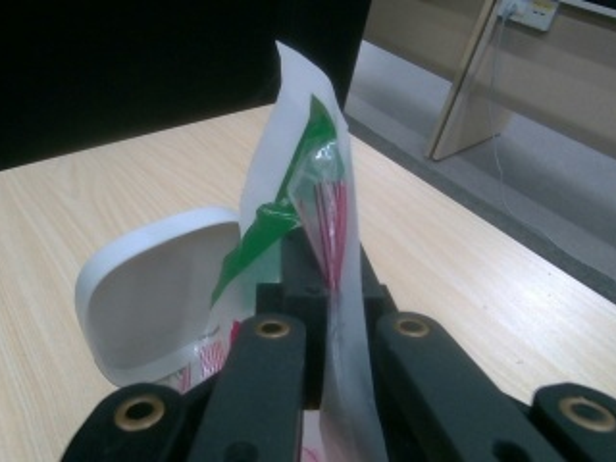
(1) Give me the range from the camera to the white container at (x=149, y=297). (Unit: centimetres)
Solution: 14.8 cm
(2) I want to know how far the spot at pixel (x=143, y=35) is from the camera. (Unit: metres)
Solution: 0.715 m
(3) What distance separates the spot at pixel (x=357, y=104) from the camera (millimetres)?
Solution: 2197 mm
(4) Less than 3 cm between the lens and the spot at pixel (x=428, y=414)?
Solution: No
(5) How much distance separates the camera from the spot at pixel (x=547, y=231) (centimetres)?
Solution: 164.9 cm
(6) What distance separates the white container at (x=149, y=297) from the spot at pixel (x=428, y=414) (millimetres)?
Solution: 119 mm
